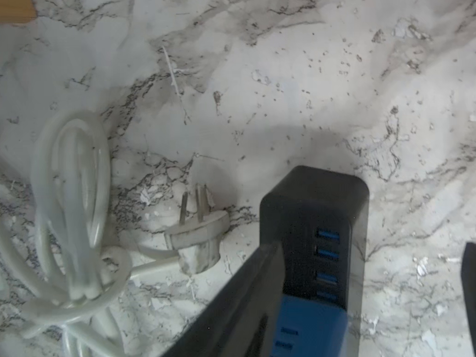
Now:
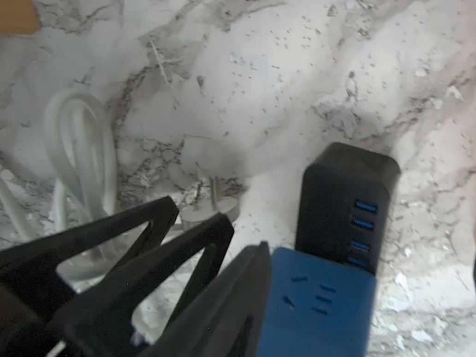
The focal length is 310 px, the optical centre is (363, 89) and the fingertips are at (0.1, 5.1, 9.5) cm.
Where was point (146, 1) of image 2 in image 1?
[160, 1]
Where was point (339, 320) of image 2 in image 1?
out of view
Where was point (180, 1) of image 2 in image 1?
[200, 6]
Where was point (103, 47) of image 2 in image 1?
[107, 46]
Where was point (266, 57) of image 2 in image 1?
[295, 80]
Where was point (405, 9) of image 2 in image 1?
[466, 44]
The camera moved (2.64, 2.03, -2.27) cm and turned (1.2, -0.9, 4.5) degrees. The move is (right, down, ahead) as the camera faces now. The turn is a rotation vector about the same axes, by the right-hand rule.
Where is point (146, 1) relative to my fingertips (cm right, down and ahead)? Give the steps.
In image 1: (160, 1)
Lens distortion: small
With the camera's turn undone = (160, 1) rotated by (-1.2, 0.9, -4.5) degrees = (162, 25)
Parallax in y = 25 - 1 = 24 px
Pixels from centre = 25 - 89 = -64 px
Depth = (focal length × move down - pixels from centre × move ahead) / parallax = (310 × 2.03 - (-64) × (-2.27)) / 24 = (629.3 - 145.28) / 24 = 484.02 / 24 = 20.2 cm
Right of the camera ≈ -14.2 cm
Down from the camera ≈ -5.4 cm
From the fingertips = (right, down, depth) - fingertips = (-14.2, -5.4, 20.2) - (0.1, 5.1, 9.5) = (-14.3, -10.5, 10.7) cm
Would the fingertips close on that exact spot? no
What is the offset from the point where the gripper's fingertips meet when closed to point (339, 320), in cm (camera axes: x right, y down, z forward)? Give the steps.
In image 1: out of view, so can't triangulate
Estimated depth ≈ 13.5 cm
Right of the camera ≈ -1.0 cm
Down from the camera ≈ 9.4 cm
From the fingertips = (right, down, depth) - fingertips = (-1.0, 9.4, 13.5) - (0.1, 5.1, 9.5) = (-1.1, 4.3, 4.0) cm
Would the fingertips close on that exact spot? no
